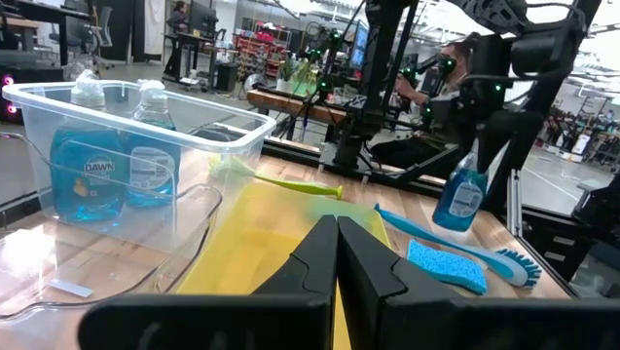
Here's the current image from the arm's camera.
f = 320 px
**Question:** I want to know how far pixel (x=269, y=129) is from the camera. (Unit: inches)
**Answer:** 16.2 inches.

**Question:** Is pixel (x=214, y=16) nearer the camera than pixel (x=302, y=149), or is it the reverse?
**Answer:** Pixel (x=302, y=149).

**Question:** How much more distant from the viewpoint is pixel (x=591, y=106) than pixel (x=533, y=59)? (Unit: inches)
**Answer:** 120.2 inches.

